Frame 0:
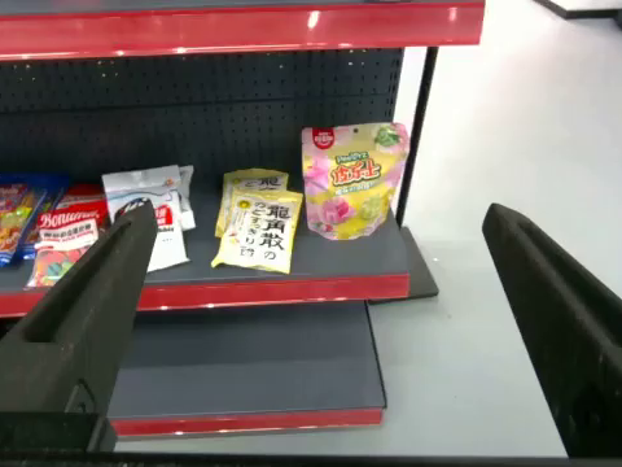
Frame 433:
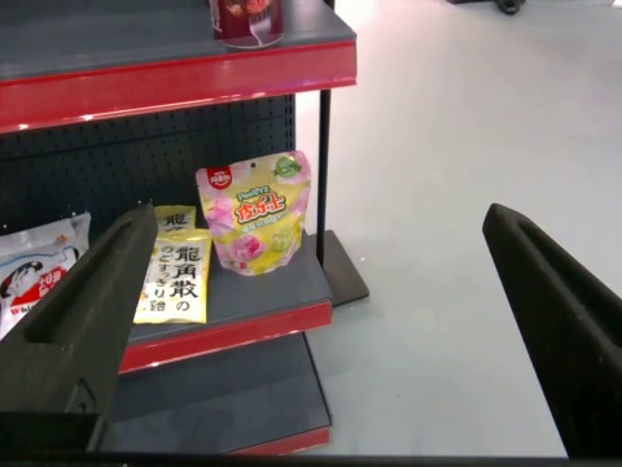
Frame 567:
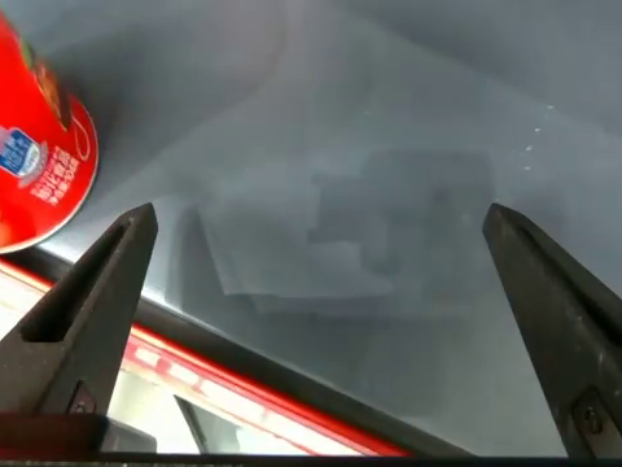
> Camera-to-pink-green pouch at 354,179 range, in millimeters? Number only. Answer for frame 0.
711
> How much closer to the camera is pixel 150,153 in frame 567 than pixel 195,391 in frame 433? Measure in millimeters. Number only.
836
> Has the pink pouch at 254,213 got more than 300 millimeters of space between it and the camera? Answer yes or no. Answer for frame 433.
yes
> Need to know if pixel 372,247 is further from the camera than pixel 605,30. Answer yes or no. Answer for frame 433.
no
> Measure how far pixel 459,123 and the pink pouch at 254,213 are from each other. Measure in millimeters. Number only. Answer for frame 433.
1642
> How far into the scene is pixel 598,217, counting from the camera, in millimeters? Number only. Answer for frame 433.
1678
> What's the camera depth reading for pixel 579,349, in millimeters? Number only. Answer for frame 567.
86
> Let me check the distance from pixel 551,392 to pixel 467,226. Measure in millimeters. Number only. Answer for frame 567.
83
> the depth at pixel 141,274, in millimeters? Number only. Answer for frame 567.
115
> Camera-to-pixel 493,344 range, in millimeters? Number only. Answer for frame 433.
1262
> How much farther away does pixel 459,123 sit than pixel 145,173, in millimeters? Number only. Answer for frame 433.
1256
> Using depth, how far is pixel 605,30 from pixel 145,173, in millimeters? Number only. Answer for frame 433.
3125
